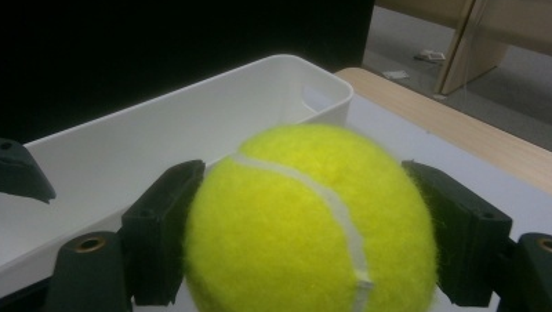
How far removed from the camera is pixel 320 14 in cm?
112.5

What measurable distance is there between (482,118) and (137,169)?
1.60 metres

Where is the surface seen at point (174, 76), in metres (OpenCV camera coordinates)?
(-0.351, -0.275, 1.038)

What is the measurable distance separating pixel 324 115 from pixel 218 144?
11.6 centimetres

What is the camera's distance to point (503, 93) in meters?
1.55

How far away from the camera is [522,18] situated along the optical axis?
47.47 inches

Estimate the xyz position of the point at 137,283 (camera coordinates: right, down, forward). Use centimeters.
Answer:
(-2.6, 2.4, 5.5)

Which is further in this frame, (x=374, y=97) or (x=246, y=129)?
(x=374, y=97)

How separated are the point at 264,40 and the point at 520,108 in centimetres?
129.8

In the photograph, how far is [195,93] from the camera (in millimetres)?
248

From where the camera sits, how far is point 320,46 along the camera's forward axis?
1.23 metres

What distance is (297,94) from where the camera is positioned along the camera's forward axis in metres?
0.29

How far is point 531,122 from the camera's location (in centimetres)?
137.4

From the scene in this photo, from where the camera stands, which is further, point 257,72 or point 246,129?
point 246,129

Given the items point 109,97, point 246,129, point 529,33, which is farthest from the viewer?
point 529,33

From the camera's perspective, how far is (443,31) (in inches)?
84.92

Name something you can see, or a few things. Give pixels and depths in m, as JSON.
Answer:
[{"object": "tennis ball", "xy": [311, 232], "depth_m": 0.049}]

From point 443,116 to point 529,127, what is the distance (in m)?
1.33
